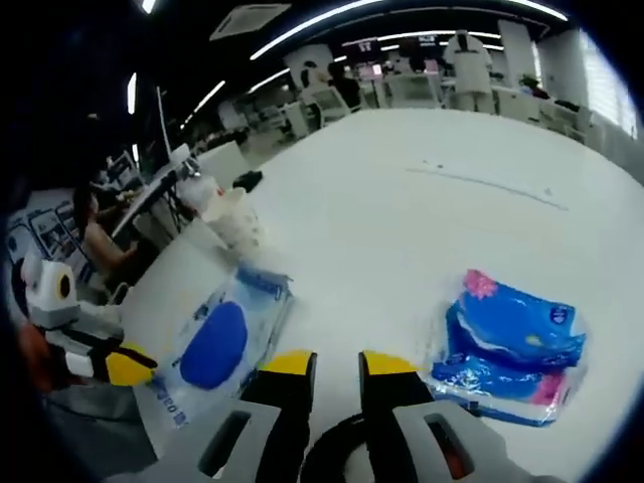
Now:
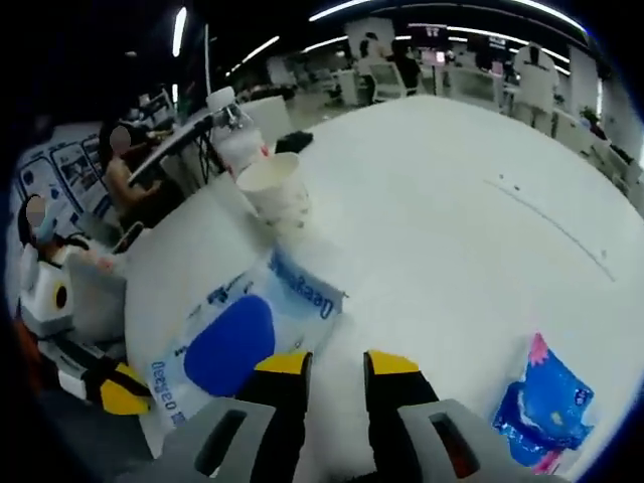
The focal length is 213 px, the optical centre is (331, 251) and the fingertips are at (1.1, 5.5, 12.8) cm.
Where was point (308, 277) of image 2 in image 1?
[263, 273]
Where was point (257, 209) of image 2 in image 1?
[221, 238]
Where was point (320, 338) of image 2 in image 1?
[275, 317]
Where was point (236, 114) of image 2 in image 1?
[194, 166]
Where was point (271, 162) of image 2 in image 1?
[224, 198]
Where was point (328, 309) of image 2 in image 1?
[279, 293]
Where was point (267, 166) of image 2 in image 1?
[220, 201]
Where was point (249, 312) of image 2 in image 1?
[225, 316]
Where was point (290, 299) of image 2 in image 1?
[254, 297]
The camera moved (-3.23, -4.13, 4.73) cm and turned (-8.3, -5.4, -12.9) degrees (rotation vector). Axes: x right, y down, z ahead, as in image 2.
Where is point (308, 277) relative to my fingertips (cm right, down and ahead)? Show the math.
In image 1: (263, 273)
Lens distortion: small
Without the rotation = (263, 273) rotated by (8.3, 5.4, 12.9) degrees = (285, 229)
Parallax in y = 229 − 277 = -48 px
Pixels from centre = 229 − 251 = -22 px
Depth = (focal length × move down − pixels from centre × move ahead) ÷ parallax = (213 × (-4.13) − (-22) × 4.73) ÷ (-48) = (-879.69 − (-104.06)) ÷ (-48) = -775.63 ÷ (-48) = 16.2 cm
Right of the camera = (x − centre x) × depth ÷ focal length = (308 − 331) × 16.2 ÷ 213 = -1.7 cm
Down from the camera = (y − centre y) × depth ÷ focal length = (277 − 251) × 16.2 ÷ 213 = 2.0 cm
Offset = (right, down, depth) − fingertips = (-1.7, 2.0, 16.2) − (1.1, 5.5, 12.8) = (-2.8, -3.5, 3.4) cm
Would the fingertips close on that exact spot? no
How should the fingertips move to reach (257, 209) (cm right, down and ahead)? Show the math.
In image 1: (221, 238)
Lens distortion: too large to triangulate
Depth ≈ 19.6 cm
Right of the camera ≈ -7.2 cm
Down from the camera ≈ -4.0 cm
Offset = (right, down, depth) − fingertips = (-7.2, -4.0, 19.6) − (1.1, 5.5, 12.8) = (-8.3, -9.5, 6.8) cm
Would the fingertips close on that exact spot? no
